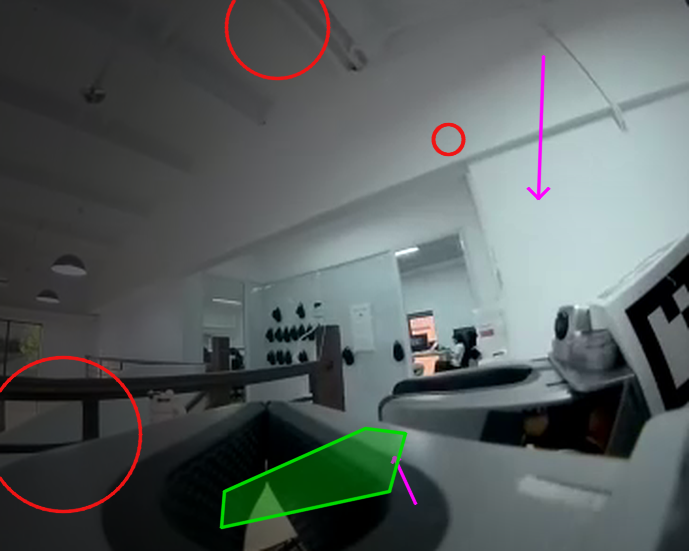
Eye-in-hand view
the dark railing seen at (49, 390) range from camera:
0.6 meters
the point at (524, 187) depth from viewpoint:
1.8 meters
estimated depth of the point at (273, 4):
1.8 meters
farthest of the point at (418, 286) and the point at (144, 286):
The point at (418, 286)
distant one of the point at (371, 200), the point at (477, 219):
The point at (477, 219)
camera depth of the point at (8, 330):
3.4 meters
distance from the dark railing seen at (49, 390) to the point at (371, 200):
2.4 meters
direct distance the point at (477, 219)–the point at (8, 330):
9.2 meters
